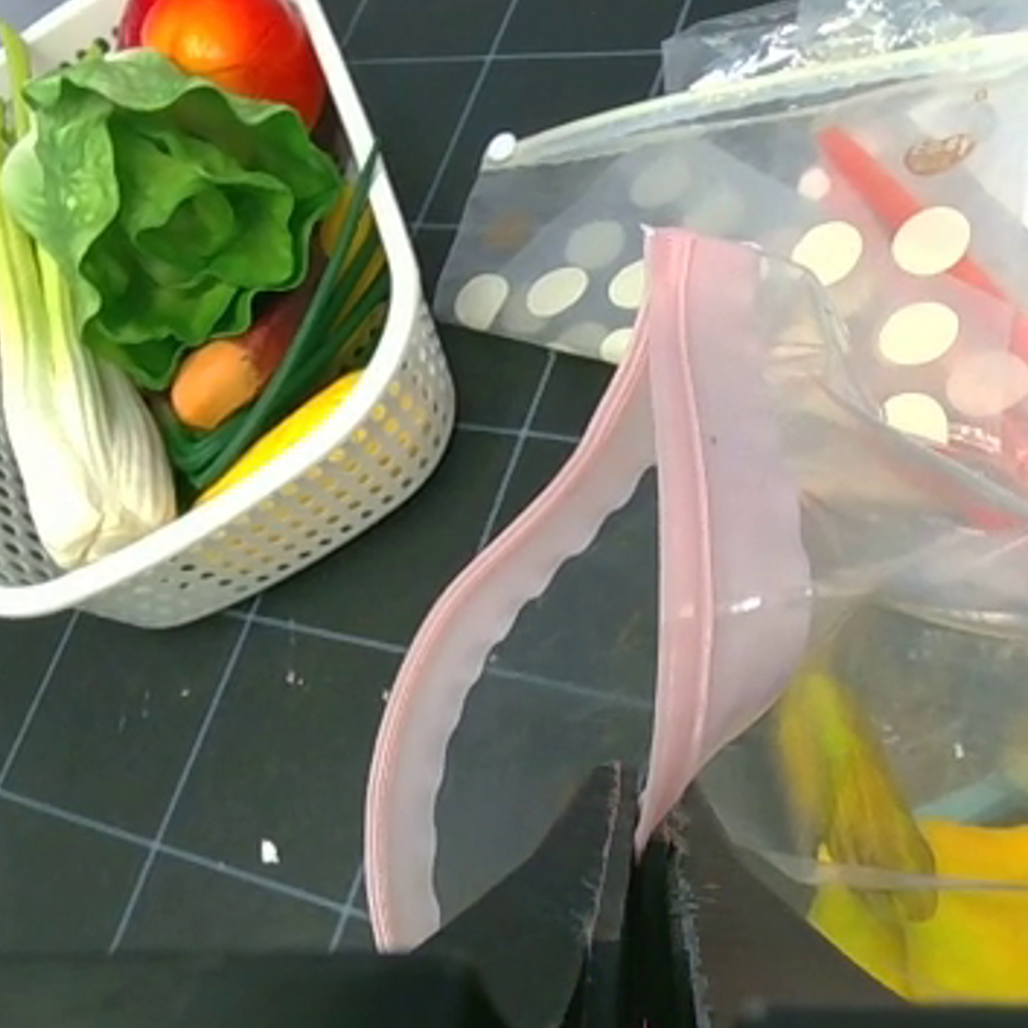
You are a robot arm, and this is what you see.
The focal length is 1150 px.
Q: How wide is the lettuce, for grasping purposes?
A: 4.0 inches
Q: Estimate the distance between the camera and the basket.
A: 17.6 inches
